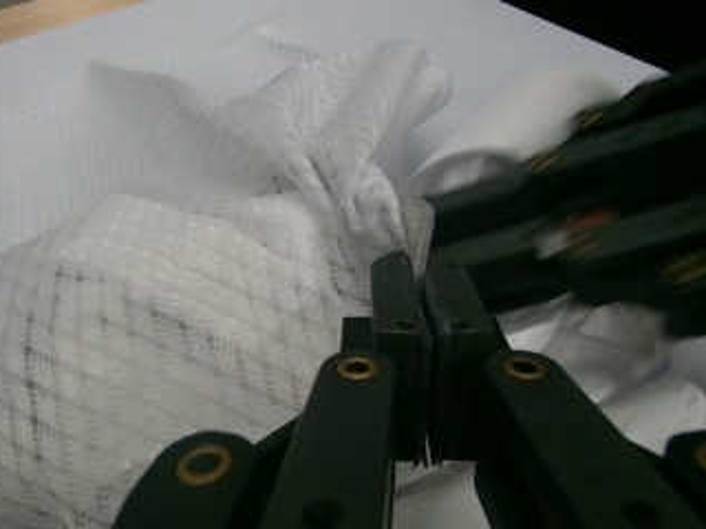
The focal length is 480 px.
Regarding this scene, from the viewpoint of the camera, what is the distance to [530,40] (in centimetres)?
37.6

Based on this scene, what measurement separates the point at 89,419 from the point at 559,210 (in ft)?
0.476

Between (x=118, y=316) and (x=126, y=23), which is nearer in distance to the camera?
(x=118, y=316)

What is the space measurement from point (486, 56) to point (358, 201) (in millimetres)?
272

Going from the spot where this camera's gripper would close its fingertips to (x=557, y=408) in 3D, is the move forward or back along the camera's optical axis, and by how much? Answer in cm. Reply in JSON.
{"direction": "back", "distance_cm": 5.2}

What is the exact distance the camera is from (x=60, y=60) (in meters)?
0.309

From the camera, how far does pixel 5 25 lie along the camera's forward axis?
14.42 inches

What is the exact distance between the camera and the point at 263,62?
1.056 ft

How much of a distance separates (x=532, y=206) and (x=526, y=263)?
2.6 cm

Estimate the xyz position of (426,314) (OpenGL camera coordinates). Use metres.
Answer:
(0.014, -0.009, -0.089)

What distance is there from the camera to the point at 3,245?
218 millimetres

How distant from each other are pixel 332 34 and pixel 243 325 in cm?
28.0

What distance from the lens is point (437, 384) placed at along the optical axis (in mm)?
78

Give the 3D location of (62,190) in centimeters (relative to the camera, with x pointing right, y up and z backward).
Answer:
(-14.6, 3.7, -24.4)

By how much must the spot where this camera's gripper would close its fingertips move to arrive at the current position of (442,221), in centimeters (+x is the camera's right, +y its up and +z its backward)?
(1.3, 2.0, -2.3)

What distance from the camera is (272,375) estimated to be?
149 mm

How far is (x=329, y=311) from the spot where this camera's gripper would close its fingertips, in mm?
39

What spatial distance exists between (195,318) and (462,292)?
0.092 meters

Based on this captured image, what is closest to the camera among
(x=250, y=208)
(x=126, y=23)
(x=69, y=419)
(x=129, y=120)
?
(x=69, y=419)

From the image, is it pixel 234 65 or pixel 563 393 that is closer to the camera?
pixel 563 393

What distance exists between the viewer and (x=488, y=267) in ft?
0.393

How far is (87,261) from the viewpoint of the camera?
149 millimetres

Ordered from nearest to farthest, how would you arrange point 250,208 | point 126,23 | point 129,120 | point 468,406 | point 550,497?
point 550,497 → point 468,406 → point 250,208 → point 129,120 → point 126,23

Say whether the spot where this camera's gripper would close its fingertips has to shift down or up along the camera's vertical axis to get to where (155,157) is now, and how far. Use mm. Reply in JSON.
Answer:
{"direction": "up", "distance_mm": 64}

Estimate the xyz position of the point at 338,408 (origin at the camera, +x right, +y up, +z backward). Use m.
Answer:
(-0.002, -0.019, -0.063)

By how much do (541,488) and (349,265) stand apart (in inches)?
4.09

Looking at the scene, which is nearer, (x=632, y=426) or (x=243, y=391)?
(x=243, y=391)
